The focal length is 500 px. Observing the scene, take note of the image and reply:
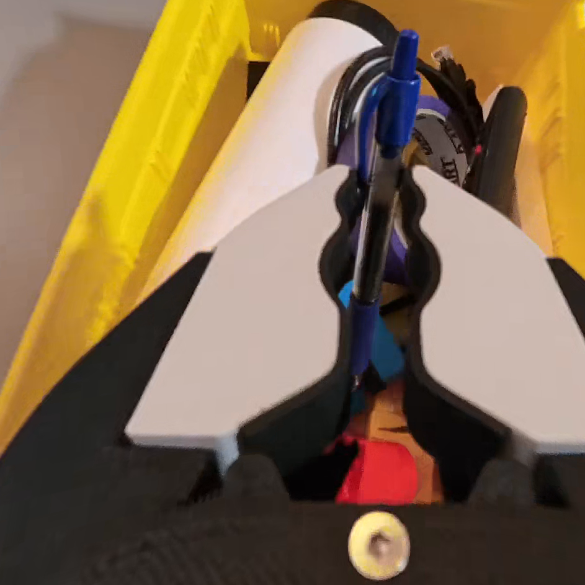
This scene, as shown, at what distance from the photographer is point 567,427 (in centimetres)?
6.5

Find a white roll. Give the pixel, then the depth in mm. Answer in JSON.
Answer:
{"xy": [290, 120], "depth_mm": 233}

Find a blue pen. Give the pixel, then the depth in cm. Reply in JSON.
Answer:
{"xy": [383, 172], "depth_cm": 13.3}

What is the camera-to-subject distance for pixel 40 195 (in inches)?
12.56

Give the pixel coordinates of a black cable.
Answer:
(450, 88)

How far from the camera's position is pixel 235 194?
227 millimetres

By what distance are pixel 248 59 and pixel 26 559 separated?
1.072ft

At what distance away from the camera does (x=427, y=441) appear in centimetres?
7.9

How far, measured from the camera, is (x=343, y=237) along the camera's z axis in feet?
0.33

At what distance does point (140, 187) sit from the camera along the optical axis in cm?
23.4

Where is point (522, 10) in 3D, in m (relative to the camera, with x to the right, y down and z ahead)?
(0.134, -0.165, 0.252)

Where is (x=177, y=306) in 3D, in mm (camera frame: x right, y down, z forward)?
(-18, 1, 90)

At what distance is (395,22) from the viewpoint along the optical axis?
0.933ft

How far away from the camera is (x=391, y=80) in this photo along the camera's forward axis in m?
0.11

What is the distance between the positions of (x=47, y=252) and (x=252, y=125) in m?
0.15
